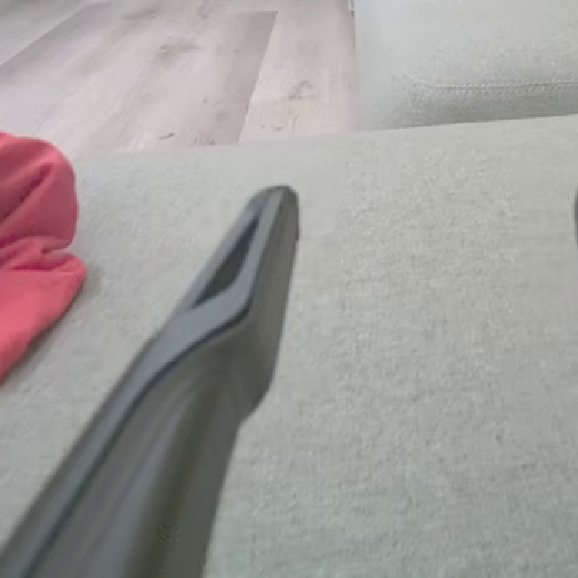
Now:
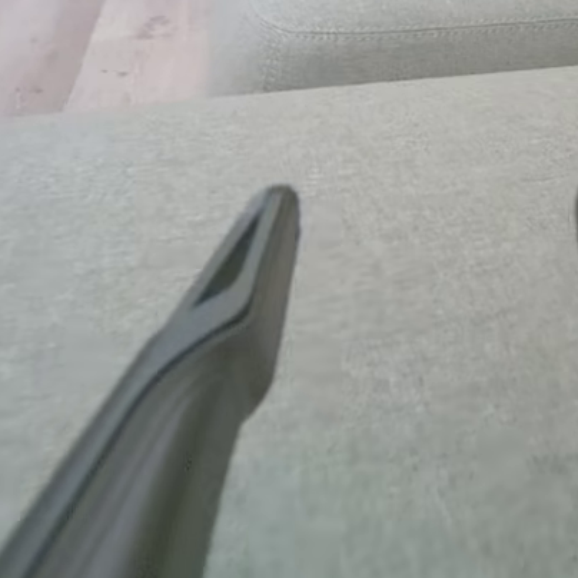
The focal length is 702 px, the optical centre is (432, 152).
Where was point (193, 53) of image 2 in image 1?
[335, 112]
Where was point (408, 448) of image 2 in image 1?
[520, 288]
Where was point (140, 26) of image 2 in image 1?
[290, 89]
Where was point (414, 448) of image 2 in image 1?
[523, 288]
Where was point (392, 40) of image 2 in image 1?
[509, 93]
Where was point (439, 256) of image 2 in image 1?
[540, 210]
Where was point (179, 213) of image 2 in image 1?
[383, 187]
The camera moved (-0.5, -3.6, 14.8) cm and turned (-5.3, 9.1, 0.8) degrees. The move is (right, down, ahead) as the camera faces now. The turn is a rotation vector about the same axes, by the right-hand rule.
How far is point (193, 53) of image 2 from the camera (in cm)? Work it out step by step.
Match in image 1: (335, 112)
Lens distortion: small
Without the rotation = (335, 112) rotated by (5.3, -9.1, -0.8) degrees = (215, 46)
Parallax in x = 215 - 193 = 22 px
Pixels from centre = 215 - 432 = -217 px
Depth = (focal length · move right - pixels from centre · move ahead) / parallax = (702 · (-0.5) - (-217) · 14.8) / 22 = (-351 - (-3211.6)) / 22 = 2860.6 / 22 = 130.0 cm
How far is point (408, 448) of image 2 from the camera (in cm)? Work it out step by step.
Match in image 1: (520, 288)
Lens distortion: small
Without the rotation = (520, 288) rotated by (5.3, -9.1, -0.8) degrees = (409, 220)
Parallax in y = 220 - 448 = -228 px
Pixels from centre = 220 - 152 = 68 px
Depth = (focal length · move down - pixels from centre · move ahead) / parallax = (702 · (-3.6) - 68 · 14.8) / (-228) = (-2527.2 - 1006.4) / (-228) = -3533.6 / (-228) = 15.5 cm
